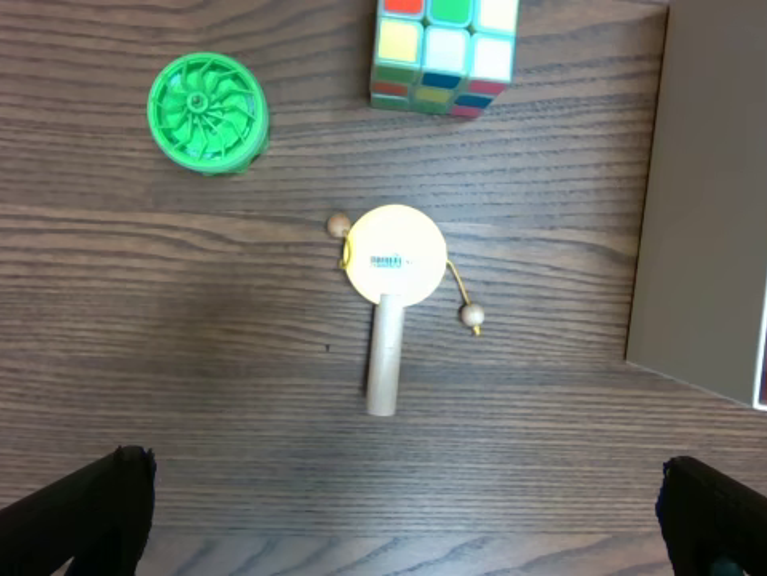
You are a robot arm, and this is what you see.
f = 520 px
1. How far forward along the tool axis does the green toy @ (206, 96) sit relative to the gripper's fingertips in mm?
Around 168 mm forward.
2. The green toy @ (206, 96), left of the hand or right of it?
Left, that's it.
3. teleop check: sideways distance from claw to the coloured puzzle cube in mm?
14 mm right, more or less.
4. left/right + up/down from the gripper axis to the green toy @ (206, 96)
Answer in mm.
You'd move 88 mm left and 48 mm up.
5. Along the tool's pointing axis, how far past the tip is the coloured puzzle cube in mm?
Looks like 156 mm.
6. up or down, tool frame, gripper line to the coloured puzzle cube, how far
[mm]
Nudge it 71 mm up.
